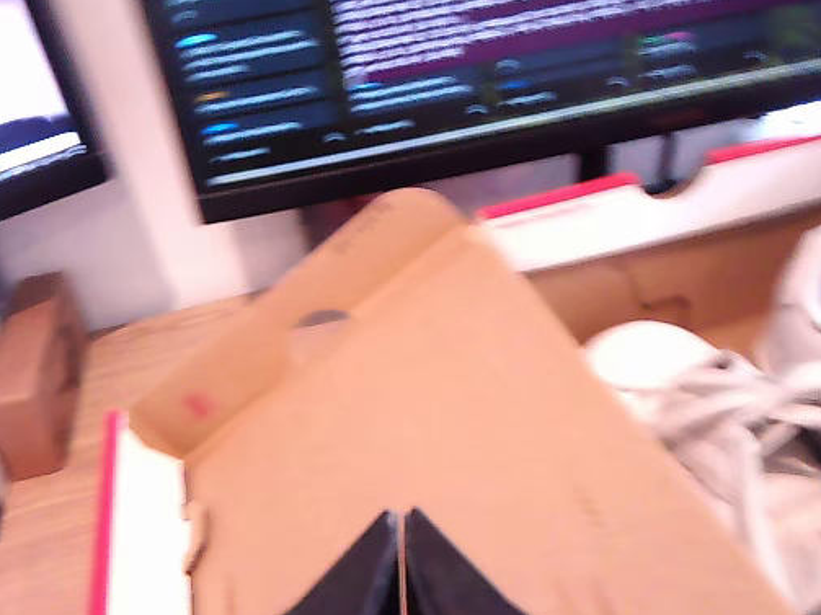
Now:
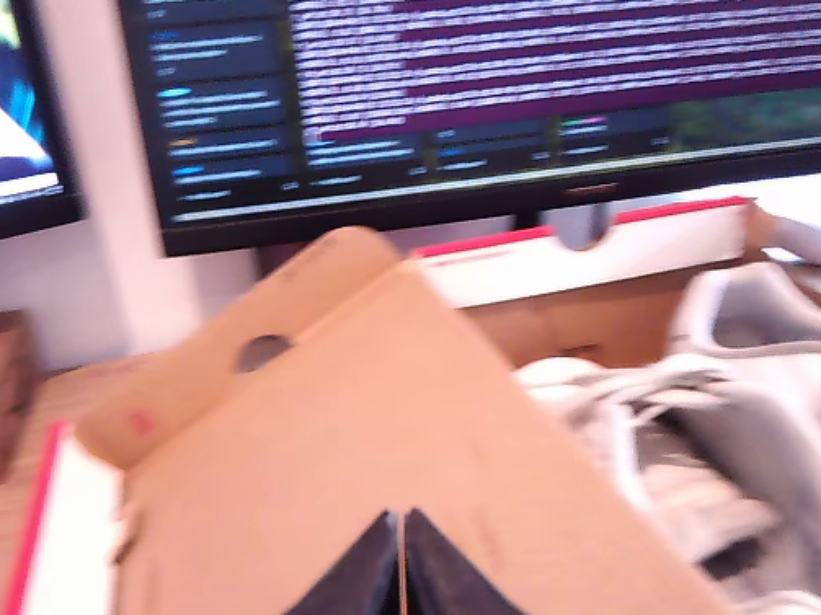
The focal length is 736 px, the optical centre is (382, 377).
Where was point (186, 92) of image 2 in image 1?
[210, 37]
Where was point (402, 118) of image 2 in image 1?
[455, 49]
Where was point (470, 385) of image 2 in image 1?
[562, 409]
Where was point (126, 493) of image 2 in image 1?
[189, 487]
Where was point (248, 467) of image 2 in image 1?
[315, 473]
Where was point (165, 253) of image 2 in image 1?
[204, 220]
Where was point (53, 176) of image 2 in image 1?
[72, 136]
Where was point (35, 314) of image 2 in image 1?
[72, 274]
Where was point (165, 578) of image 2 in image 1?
[240, 596]
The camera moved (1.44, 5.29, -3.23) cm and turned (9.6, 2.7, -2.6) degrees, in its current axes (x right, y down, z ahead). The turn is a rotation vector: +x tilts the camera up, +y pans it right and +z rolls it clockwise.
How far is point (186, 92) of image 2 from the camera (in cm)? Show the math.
Same point in image 1: (210, 37)
Lens distortion: small
With the camera's turn undone = (210, 37) rotated by (-9.6, -2.7, 2.6) degrees = (197, 167)
Shift in y = 167 - 92 = 75 px
Pixels from centre = 167 - 377 = -210 px
Depth = (focal length * move down - pixels from centre * move ahead) / shift = (736 * 5.29 - (-210) * (-3.23)) / 75 = (3893.44 - 678.3) / 75 = 3215.14 / 75 = 42.9 cm
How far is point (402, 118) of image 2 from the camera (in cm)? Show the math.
Same point in image 1: (455, 49)
Lens distortion: small
With the camera's turn undone = (455, 49) rotated by (-9.6, -2.7, 2.6) degrees = (428, 191)
Shift in y = 191 - 118 = 73 px
Pixels from centre = 191 - 377 = -186 px
Depth = (focal length * move down - pixels from centre * move ahead) / shift = (736 * 5.29 - (-186) * (-3.23)) / 73 = (3893.44 - 600.78) / 73 = 3292.66 / 73 = 45.1 cm
